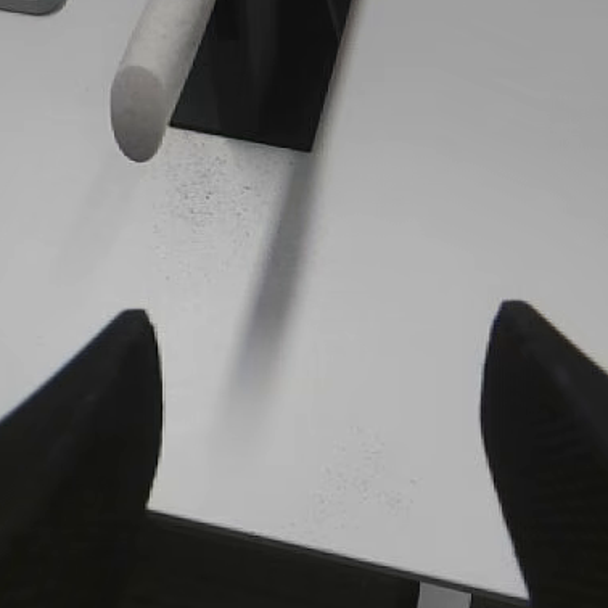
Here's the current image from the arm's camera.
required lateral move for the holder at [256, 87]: left
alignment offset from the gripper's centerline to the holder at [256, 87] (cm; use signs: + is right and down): [-3.1, 3.6]
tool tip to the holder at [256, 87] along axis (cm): 28.1
